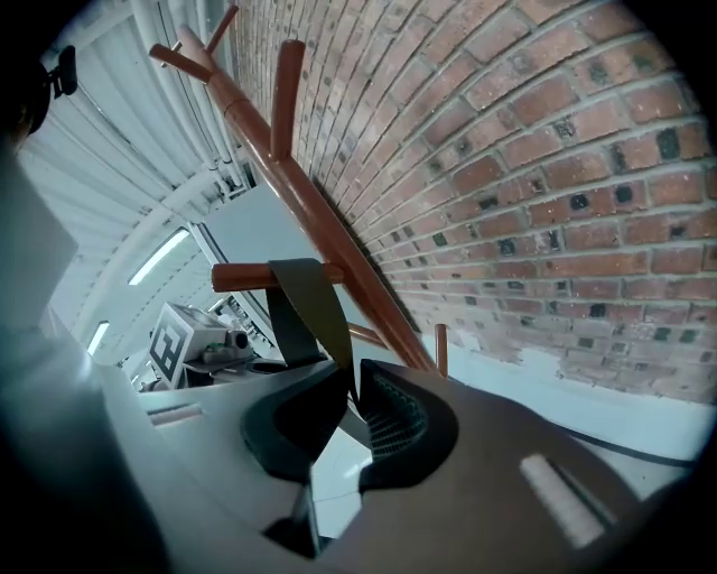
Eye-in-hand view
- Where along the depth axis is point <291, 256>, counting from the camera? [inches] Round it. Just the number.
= 26
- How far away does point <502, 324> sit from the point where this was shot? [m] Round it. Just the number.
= 0.43
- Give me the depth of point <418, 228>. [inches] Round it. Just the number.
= 19
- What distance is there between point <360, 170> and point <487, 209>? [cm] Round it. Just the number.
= 41
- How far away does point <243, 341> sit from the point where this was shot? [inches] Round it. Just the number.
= 7
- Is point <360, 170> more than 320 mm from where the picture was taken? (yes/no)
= yes
